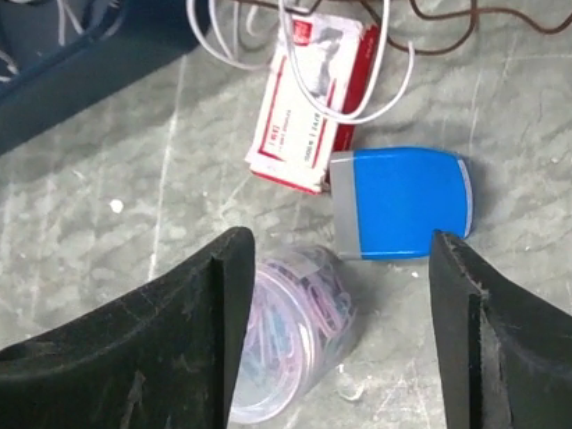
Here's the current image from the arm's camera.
Of the spot at (x=472, y=422) and the spot at (x=530, y=184), the lower depth value goes to the spot at (x=472, y=422).
The straight-line distance between the spot at (x=253, y=68) and the spot at (x=170, y=369) is 175 millimetres.
In camera coordinates, the spot at (x=253, y=68) has a depth of 247 millimetres.
Looking through the camera, the spot at (x=377, y=16) is about 240 millimetres away.
The distance separating the spot at (x=510, y=197) and the spot at (x=530, y=184) is roughly 9 millimetres.
distance from the spot at (x=377, y=16) to the spot at (x=472, y=422) is roughly 185 millimetres
Relative to the spot at (x=170, y=369), the spot at (x=510, y=197) is further back by 132 millimetres.
